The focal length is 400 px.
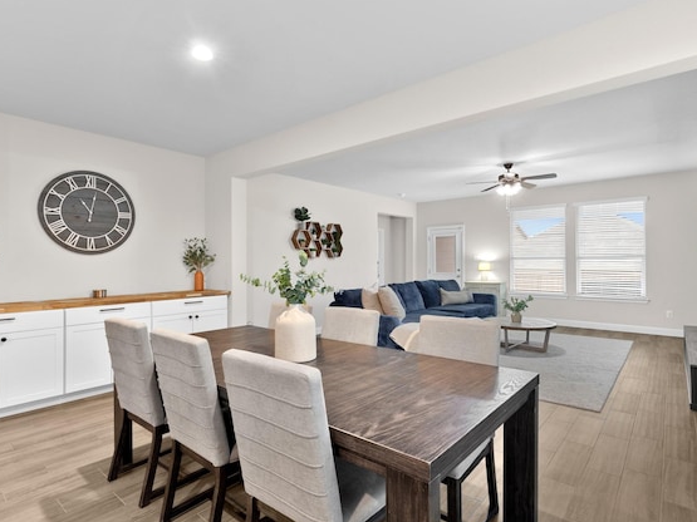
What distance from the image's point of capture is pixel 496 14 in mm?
2090

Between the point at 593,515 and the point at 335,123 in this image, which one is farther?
the point at 335,123

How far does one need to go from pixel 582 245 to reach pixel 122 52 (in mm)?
7070

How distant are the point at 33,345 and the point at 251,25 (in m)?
3.00

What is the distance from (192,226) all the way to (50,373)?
2.08 metres

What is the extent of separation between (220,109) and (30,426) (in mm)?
2892

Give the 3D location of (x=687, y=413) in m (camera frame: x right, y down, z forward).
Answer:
(2.67, 1.20, 3.16)

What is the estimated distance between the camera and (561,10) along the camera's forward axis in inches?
81.2

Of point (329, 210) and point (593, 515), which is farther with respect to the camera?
point (329, 210)

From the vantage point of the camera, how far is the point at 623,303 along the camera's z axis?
6.48 metres

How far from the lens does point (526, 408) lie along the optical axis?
168 cm

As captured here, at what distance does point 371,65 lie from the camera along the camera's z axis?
2629mm

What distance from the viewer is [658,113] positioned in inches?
140

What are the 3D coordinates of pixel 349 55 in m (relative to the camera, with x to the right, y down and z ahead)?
(0.01, -1.30, 2.51)

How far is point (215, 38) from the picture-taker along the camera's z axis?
7.50 ft

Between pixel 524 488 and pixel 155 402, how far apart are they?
1.75 metres

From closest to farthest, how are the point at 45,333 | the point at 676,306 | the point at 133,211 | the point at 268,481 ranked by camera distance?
the point at 268,481
the point at 45,333
the point at 133,211
the point at 676,306

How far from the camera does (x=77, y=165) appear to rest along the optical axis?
3.81 m

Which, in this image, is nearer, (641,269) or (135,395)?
(135,395)

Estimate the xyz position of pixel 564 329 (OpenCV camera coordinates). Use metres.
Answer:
(3.62, 1.14, 6.68)

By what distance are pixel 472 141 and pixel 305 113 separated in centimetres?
191

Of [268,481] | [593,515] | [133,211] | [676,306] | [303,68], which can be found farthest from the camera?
[676,306]

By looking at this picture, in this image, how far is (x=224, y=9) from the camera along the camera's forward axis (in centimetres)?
203
